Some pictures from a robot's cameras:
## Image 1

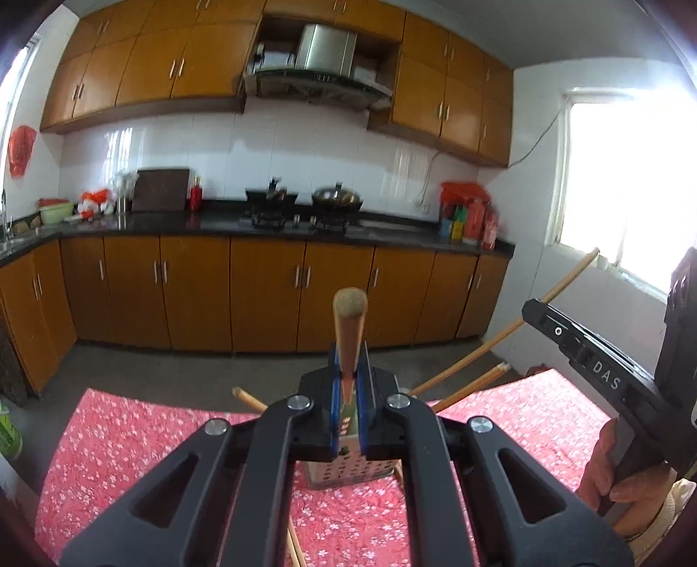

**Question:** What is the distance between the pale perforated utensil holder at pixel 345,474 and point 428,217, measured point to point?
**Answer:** Approx. 208 cm

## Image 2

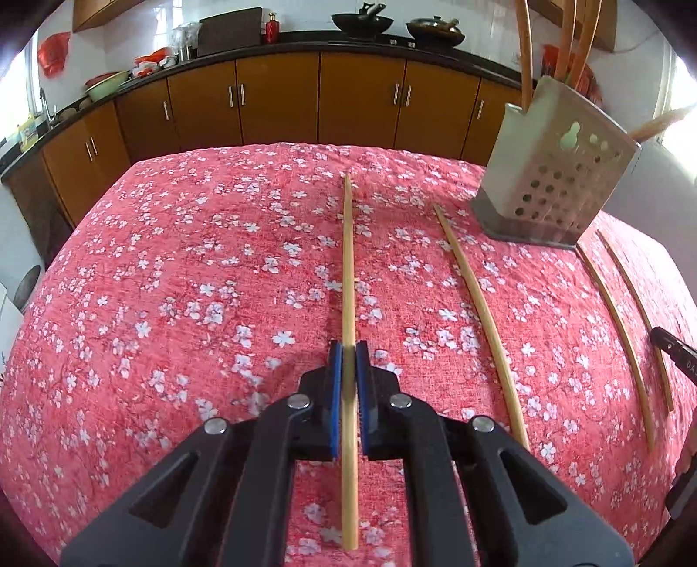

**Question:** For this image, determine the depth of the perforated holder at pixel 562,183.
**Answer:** Approx. 15 cm

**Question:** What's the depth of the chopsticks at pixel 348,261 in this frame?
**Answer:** Approx. 17 cm

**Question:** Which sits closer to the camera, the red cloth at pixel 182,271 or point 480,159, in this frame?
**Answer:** The red cloth at pixel 182,271

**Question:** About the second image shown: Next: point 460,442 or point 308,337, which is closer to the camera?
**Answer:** Point 460,442

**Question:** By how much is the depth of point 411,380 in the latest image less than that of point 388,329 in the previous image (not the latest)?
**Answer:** 155 cm

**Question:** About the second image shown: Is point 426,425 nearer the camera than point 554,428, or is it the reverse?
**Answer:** Point 426,425

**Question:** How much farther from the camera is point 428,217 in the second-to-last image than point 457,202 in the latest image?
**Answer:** 186 cm

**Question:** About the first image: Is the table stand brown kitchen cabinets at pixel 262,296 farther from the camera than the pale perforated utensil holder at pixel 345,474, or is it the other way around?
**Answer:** The table stand brown kitchen cabinets

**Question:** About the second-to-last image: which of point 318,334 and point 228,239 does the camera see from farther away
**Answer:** Point 318,334

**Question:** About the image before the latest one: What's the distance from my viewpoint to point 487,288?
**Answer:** Approx. 181 cm

